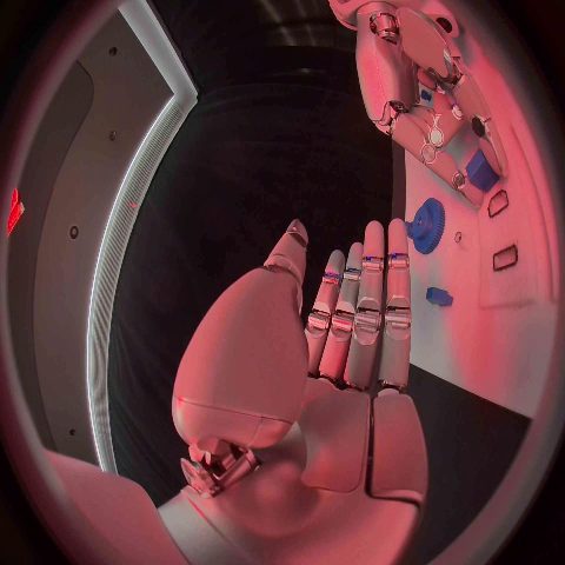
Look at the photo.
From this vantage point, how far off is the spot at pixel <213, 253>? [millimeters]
690
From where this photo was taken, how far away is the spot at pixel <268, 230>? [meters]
0.635
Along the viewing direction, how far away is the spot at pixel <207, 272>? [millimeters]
684
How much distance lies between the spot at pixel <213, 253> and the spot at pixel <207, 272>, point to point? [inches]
2.9
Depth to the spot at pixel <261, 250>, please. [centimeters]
63.0
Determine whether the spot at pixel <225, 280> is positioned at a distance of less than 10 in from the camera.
no
